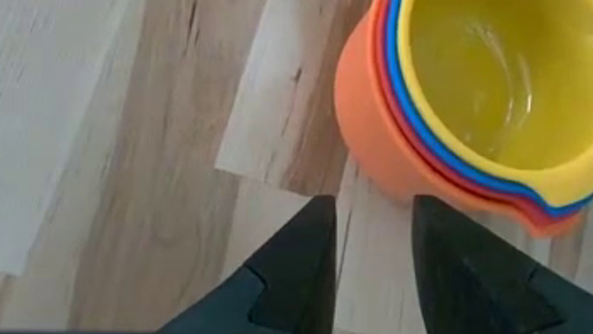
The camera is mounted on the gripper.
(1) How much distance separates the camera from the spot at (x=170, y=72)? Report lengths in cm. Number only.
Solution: 18.7
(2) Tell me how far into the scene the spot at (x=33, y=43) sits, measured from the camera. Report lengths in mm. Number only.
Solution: 179
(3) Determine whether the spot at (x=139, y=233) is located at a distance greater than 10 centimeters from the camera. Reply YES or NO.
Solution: YES
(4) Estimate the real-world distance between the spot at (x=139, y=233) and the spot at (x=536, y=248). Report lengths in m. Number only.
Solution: 0.145
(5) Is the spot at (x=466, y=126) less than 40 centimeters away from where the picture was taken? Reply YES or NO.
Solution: YES
